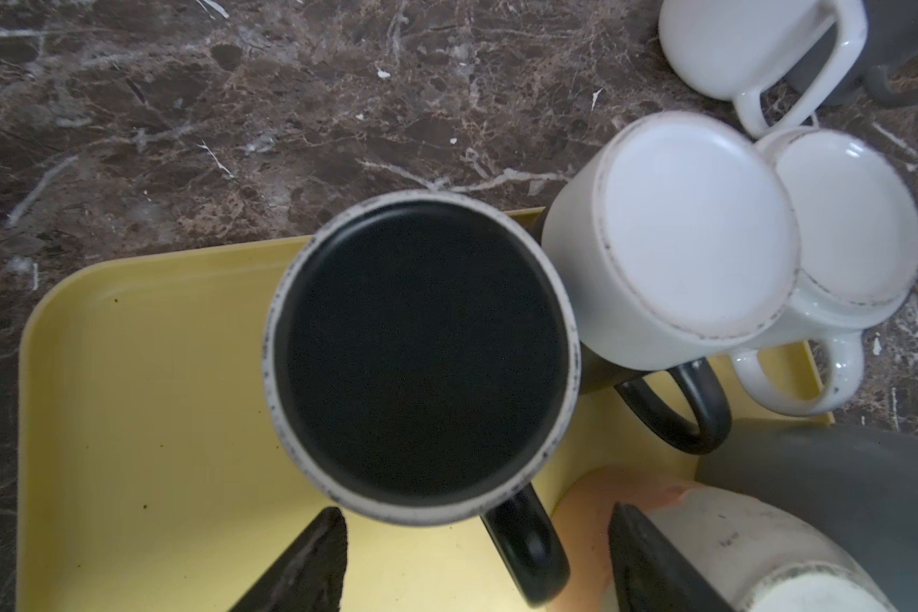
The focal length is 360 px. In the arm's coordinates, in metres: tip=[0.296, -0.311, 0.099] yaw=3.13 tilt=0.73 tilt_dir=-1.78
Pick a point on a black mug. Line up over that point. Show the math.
Black mug: pixel (421, 359)
Going straight down, the gripper lands at: (470, 527)
Offset right in the picture ≈ -0.015 m
Offset up in the picture ≈ 0.042 m
Picture right, in the arm's axes = (cos(yaw), sin(yaw)) = (cos(3.13), sin(3.13)) = (-1.000, 0.012)
Picture up, in the arm's axes = (-sin(yaw), cos(yaw)) = (-0.012, -1.000)
Move = offset right × picture right + offset up × picture up = -0.015 × (-1.000, 0.012) + 0.042 × (-0.012, -1.000) = (0.014, -0.042) m
Target = tip + move = (0.296, -0.311) + (0.014, -0.042) = (0.310, -0.353) m
Distance to move = √(0.014² + (-0.042)²) = 0.044 m
Lined up already (within 0.02 m)? 0.044 ≥ 0.02, so no
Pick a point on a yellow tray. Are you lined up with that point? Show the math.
Yellow tray: pixel (132, 393)
Going straight down, the gripper lands at: (470, 527)
Offset right in the picture ≈ -0.140 m
Offset up in the picture ≈ 0.040 m
Picture right, in the arm's axes = (cos(yaw), sin(yaw)) = (cos(3.13), sin(3.13)) = (-1.000, 0.012)
Picture up, in the arm's axes = (-sin(yaw), cos(yaw)) = (-0.012, -1.000)
Move = offset right × picture right + offset up × picture up = -0.140 × (-1.000, 0.012) + 0.040 × (-0.012, -1.000) = (0.140, -0.042) m
Target = tip + move = (0.296, -0.311) + (0.140, -0.042) = (0.436, -0.353) m
Distance to move = √(0.140² + (-0.042)²) = 0.146 m
Lined up (within 0.02 m)? 0.146 ≥ 0.02, so no
